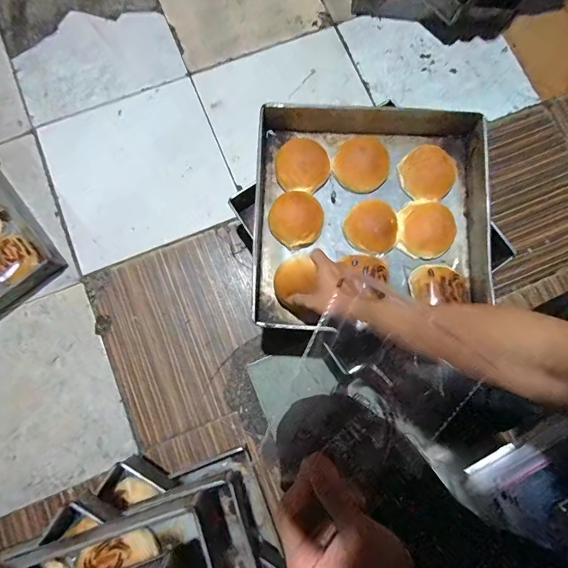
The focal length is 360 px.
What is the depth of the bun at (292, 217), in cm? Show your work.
Endpoints: (296, 191), (296, 250)
Real size ≈ 11.1 cm
Apparent size = 250 - 191 = 59 px
Depth = focal length · real size / apparent size = 360 · 11.1 / 59 = 67.7 cm
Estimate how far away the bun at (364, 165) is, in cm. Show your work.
Endpoints: (331, 165), (390, 165)
Real size ≈ 11.1 cm
Apparent size = 390 - 331 = 59 px
Depth = focal length · real size / apparent size = 360 · 11.1 / 59 = 67.7 cm
